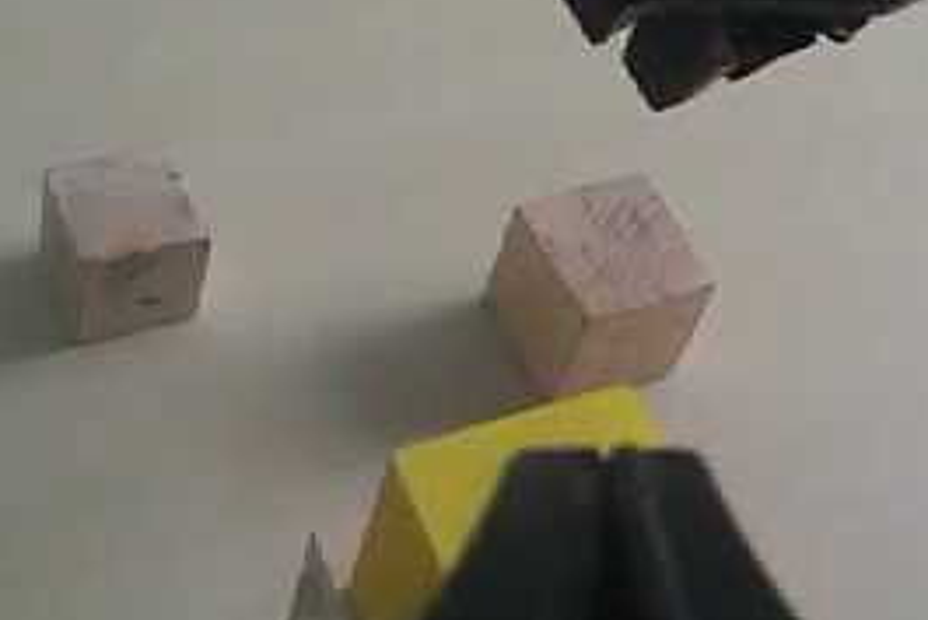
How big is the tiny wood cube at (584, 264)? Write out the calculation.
Actual span ≈ 7.0 cm
Edge pixels: (548, 198), (648, 379)
Span in the image = √((648 − 548)² + (379 − 198)²) = 207 px
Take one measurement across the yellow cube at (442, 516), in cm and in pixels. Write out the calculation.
Actual span ≈ 7.2 cm
Edge pixels: (352, 589), (598, 392)
Span in the image = √((598 − 352)² + (589 − 392)²) = 315 px
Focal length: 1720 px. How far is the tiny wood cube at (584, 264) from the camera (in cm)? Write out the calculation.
Depth = focal length × actual span / span in the image = 1720 × 7.0 / 207 = 58.2 cm
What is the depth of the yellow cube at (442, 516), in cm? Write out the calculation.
Depth = focal length × actual span / span in the image = 1720 × 7.2 / 315 = 39.3 cm
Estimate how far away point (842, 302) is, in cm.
62.5
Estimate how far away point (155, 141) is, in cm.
59.5
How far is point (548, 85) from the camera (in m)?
0.666
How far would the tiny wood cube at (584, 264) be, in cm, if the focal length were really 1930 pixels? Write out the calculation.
Depth = focal length × actual span / span in the image = 1930 × 7.0 / 207 = 65.3 cm
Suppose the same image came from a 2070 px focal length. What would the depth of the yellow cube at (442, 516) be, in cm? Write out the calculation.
Depth = focal length × actual span / span in the image = 2070 × 7.2 / 315 = 47.3 cm
